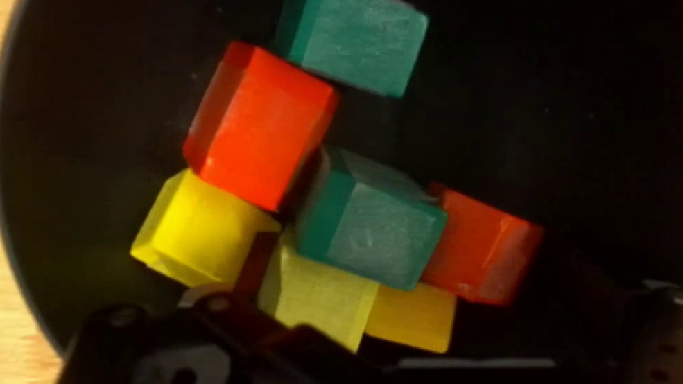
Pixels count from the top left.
<question>What distance is the green block at (360, 35) from the camera at?
Options: 5.5 inches | 1.2 inches | 11.8 inches | 2.6 inches</question>
<answer>5.5 inches</answer>
<question>Any idea how far the yellow block at (204, 229) is from the red block at (263, 125)?
Options: 10.4 inches | 2.8 inches | 1.5 inches | 5.4 inches</question>
<answer>1.5 inches</answer>
<question>Is the red block at (263, 125) less than 8.6 inches from the camera?
Options: No | Yes</question>
<answer>Yes</answer>
<question>what is distance between the surface at (494, 78) and the green block at (360, 35)
Options: 3.7 inches | 5.9 inches | 2.3 inches</question>
<answer>2.3 inches</answer>
<question>Length of the straight line joining the surface at (677, 294) and the surface at (620, 130)?
Options: 2.2 inches | 4.4 inches</question>
<answer>2.2 inches</answer>
<question>What's the camera depth reading for the yellow block at (204, 229)?
Options: 2.9 inches | 6.0 inches</question>
<answer>6.0 inches</answer>
<question>How much distance separates the camera from the surface at (580, 134)?
Options: 6.4 inches | 11.3 inches</question>
<answer>6.4 inches</answer>
<question>If I drew a straight line from the surface at (279, 83) to the surface at (580, 134), how long would it be?
Options: 3.8 inches | 2.2 inches</question>
<answer>3.8 inches</answer>
